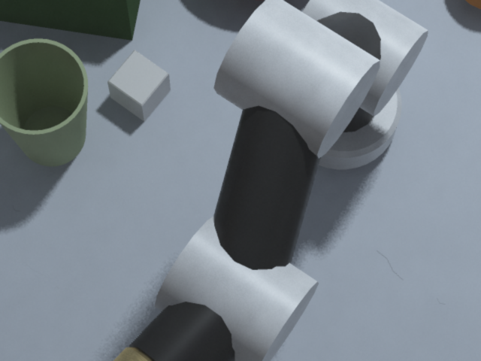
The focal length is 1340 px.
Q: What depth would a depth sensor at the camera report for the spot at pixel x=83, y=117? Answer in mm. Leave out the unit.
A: 1008
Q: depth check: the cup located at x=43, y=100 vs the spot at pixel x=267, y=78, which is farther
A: cup located at x=43, y=100
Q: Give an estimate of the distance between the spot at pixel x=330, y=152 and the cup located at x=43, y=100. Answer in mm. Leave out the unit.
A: 233
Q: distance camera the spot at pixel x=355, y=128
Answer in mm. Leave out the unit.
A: 1043
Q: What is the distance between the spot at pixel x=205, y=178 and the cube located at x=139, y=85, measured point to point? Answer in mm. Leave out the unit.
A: 91
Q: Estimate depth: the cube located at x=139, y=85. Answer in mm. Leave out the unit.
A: 1058
